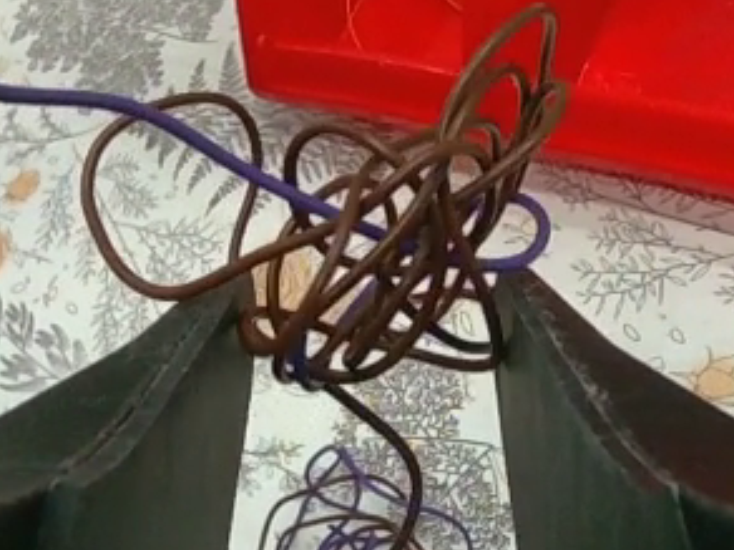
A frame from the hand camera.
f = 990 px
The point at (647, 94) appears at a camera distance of 14.6in.
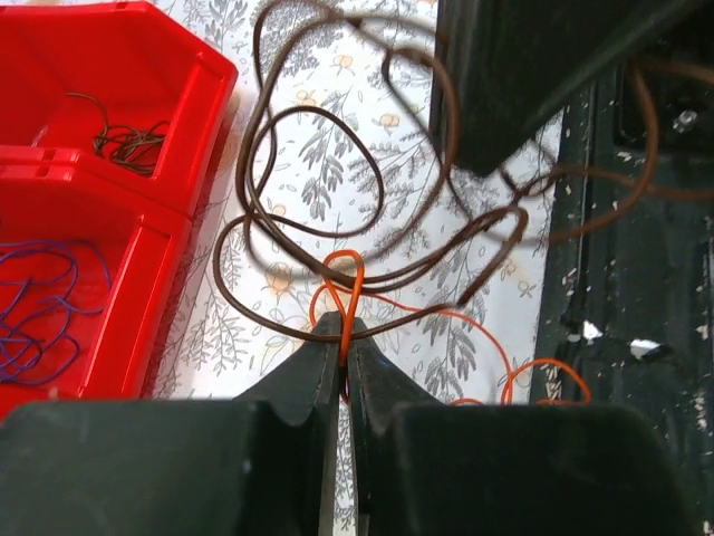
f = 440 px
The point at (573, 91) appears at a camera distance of 3.3in.
